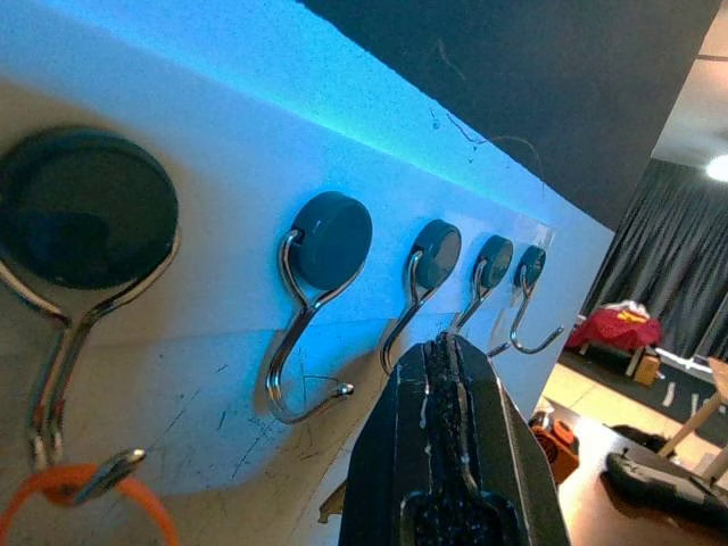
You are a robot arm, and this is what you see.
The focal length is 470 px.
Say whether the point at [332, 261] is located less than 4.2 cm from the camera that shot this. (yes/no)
No

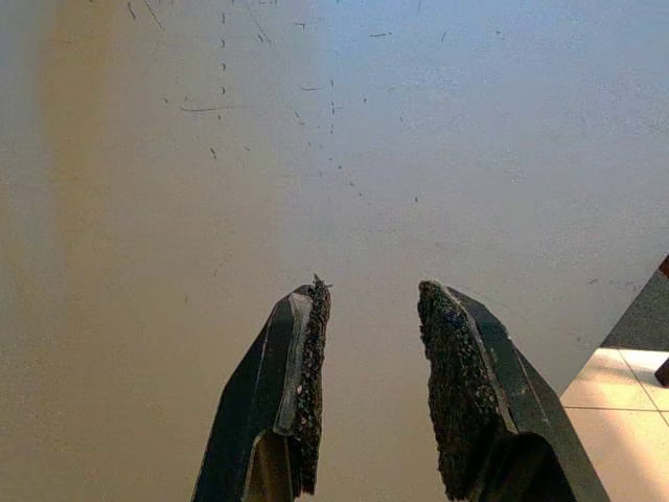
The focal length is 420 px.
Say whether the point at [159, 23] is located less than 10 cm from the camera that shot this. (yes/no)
No

